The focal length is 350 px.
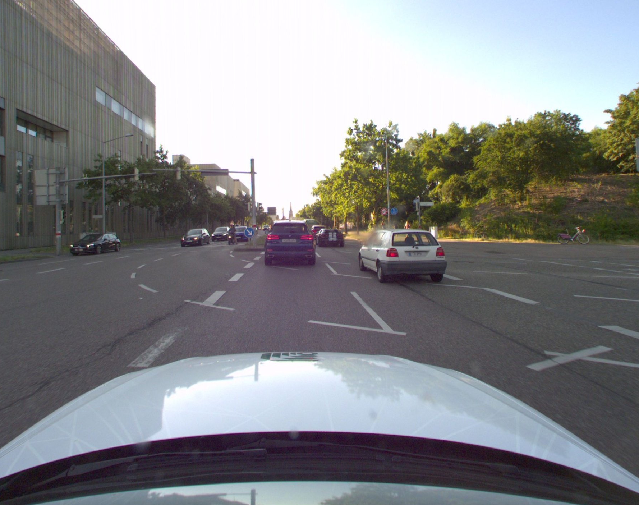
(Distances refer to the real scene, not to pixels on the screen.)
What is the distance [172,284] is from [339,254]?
11209mm

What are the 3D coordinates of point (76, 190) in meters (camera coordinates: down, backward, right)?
(-6.72, -35.71, -27.22)

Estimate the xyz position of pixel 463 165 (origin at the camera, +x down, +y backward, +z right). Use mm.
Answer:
(-11932, -48962, 19224)

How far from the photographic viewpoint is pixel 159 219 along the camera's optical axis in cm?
5188

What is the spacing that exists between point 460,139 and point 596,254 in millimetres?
31185

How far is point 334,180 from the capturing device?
149 ft

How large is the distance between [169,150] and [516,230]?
4164cm

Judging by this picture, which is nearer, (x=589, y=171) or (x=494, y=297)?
(x=494, y=297)

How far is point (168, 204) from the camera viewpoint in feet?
149

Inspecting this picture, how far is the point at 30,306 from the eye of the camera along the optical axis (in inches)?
263

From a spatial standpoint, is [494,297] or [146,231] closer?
[494,297]

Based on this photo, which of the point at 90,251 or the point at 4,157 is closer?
the point at 90,251

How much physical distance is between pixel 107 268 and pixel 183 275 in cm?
511

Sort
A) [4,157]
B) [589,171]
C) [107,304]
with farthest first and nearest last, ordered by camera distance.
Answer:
[589,171] → [4,157] → [107,304]

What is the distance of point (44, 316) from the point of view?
235 inches

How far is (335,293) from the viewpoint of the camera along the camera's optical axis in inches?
318

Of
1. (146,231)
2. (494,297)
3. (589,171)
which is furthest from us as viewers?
(146,231)

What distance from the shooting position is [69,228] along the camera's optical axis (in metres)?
34.8

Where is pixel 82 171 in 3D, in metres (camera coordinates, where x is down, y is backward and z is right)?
(-9.04, -36.68, -27.33)

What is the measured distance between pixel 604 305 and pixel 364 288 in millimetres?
4365

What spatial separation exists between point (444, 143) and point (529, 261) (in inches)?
1458

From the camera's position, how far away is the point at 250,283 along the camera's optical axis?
9251 millimetres

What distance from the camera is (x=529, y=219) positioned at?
98.4ft
